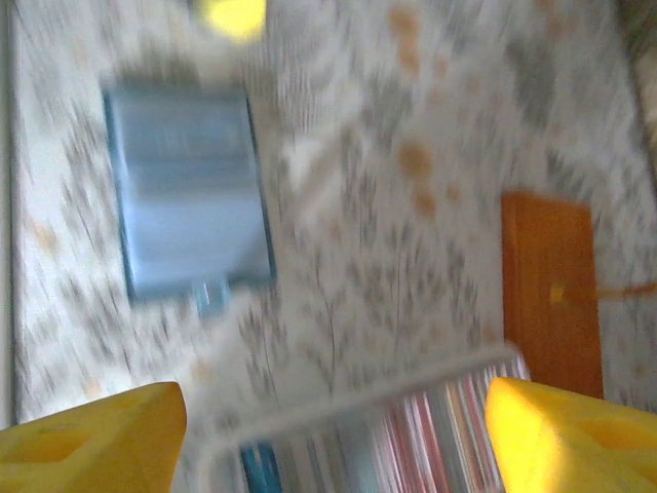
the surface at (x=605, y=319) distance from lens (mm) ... 458
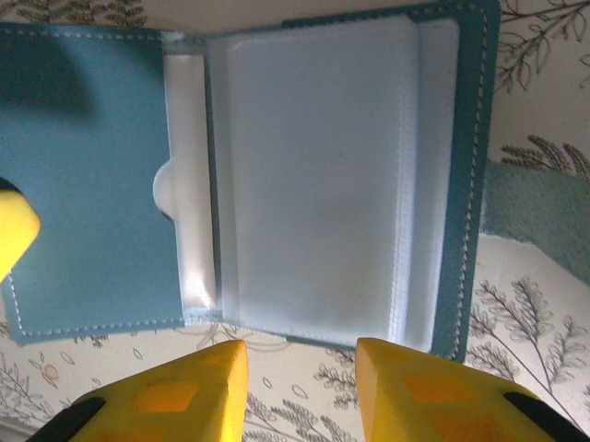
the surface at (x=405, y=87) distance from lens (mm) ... 99
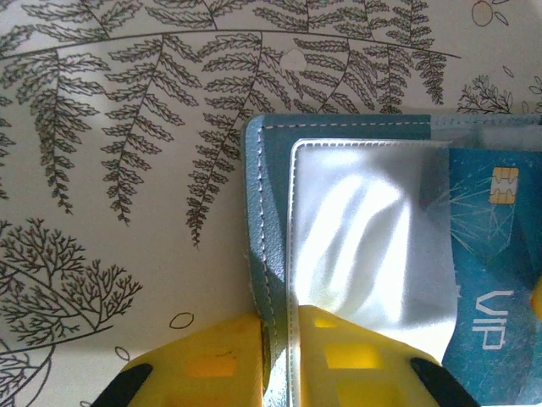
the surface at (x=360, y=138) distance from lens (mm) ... 91
